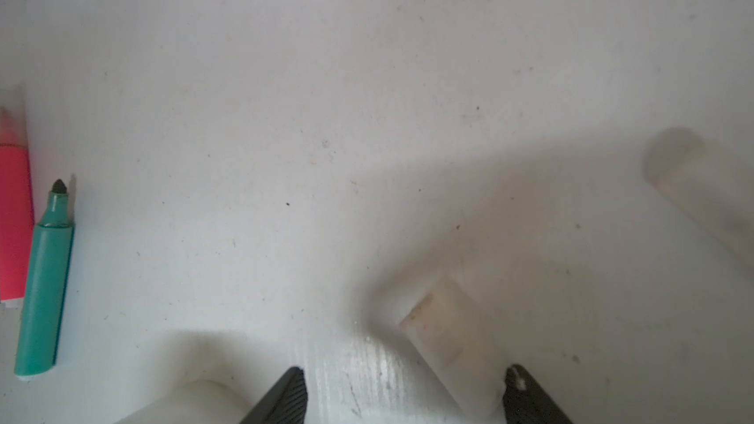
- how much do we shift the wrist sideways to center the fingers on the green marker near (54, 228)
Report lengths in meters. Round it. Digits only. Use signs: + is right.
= -0.20
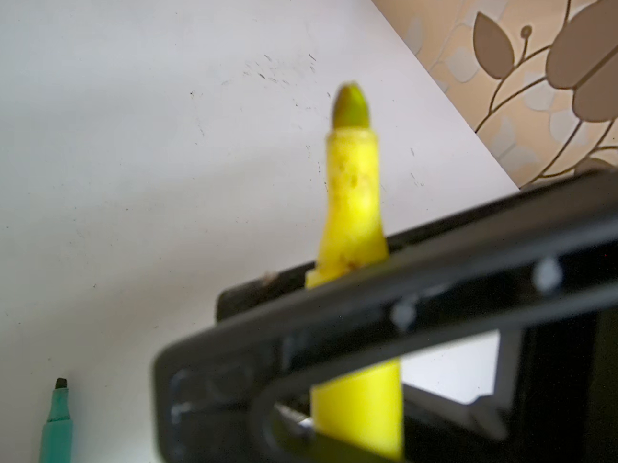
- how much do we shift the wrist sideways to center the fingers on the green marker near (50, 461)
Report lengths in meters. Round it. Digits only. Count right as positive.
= -0.18
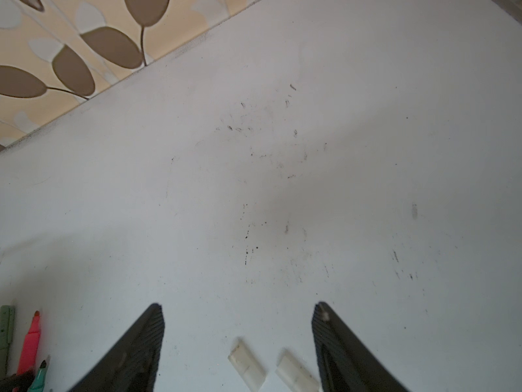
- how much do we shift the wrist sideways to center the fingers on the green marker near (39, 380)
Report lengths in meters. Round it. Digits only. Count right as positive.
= -0.24
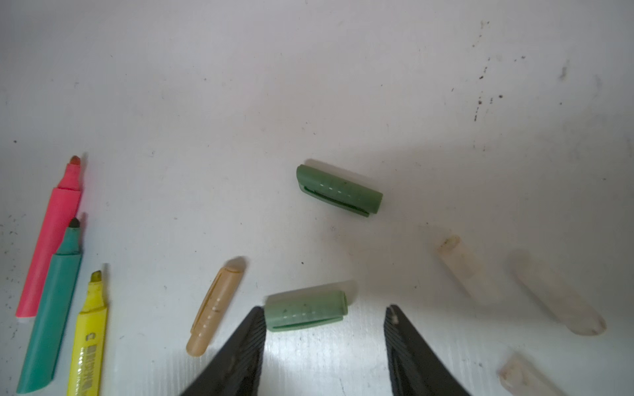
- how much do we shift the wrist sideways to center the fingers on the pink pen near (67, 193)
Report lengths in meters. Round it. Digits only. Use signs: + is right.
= -0.20
